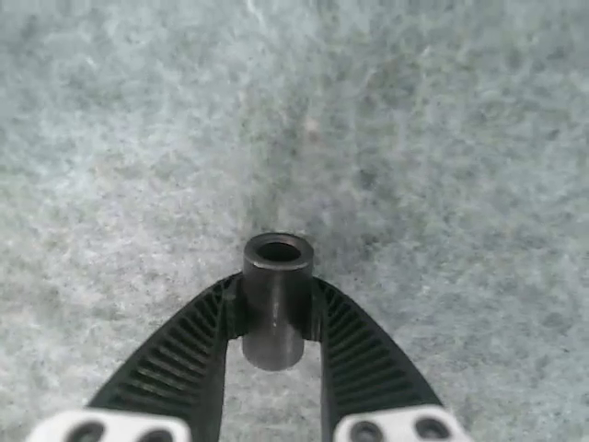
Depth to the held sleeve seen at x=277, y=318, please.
11.1 centimetres

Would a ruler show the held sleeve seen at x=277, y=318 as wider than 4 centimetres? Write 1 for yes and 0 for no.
0

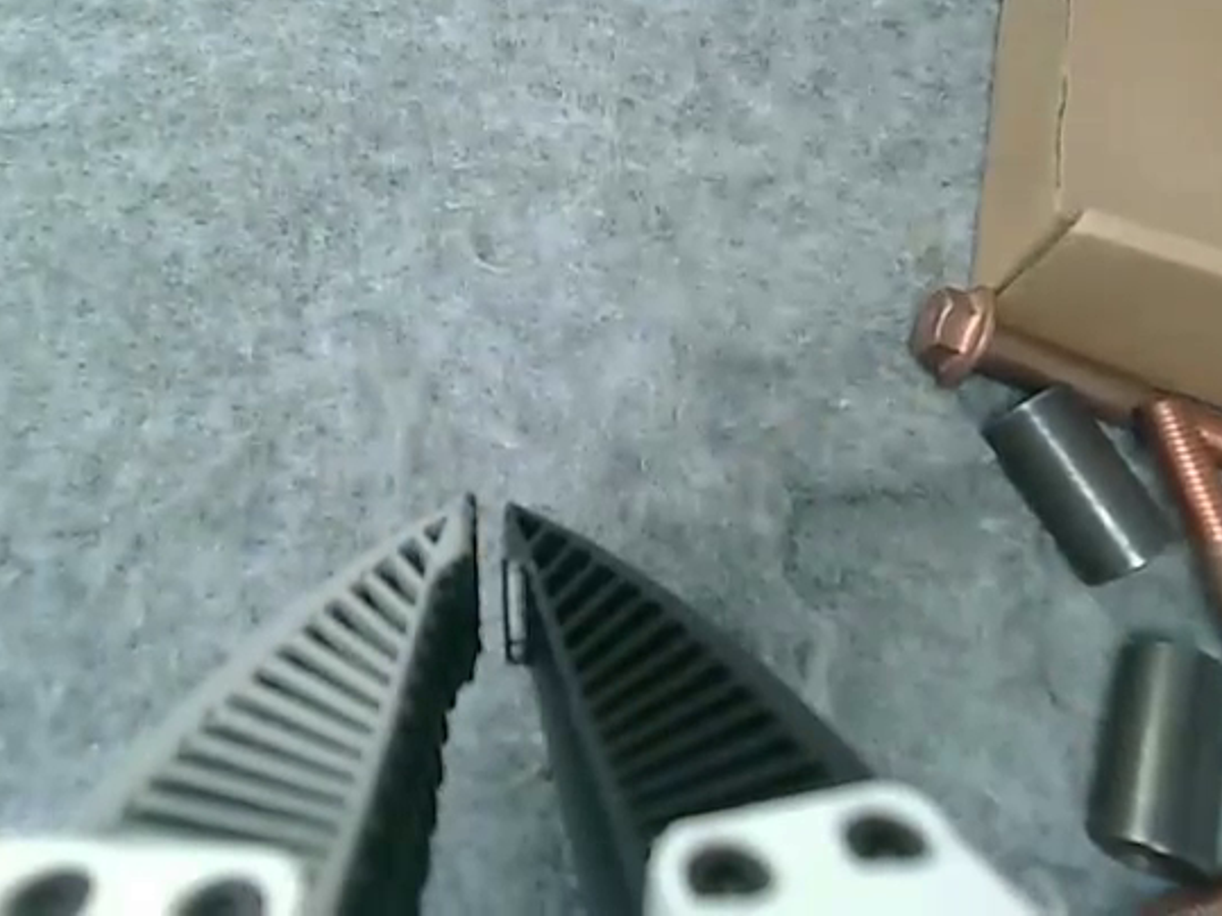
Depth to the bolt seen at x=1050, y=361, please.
19.8 centimetres

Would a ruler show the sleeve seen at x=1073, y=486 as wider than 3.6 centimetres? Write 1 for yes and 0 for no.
0

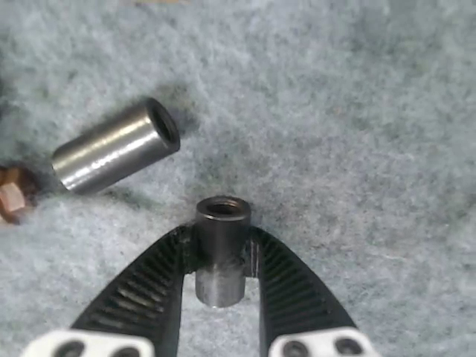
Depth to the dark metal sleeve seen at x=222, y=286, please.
11.0 centimetres

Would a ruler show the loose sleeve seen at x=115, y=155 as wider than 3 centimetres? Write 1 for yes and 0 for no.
0

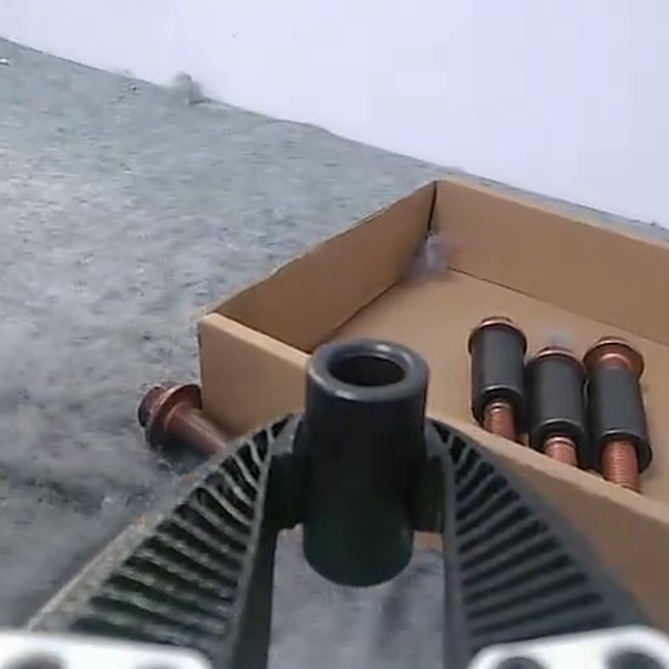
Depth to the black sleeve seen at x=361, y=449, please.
10.3 centimetres

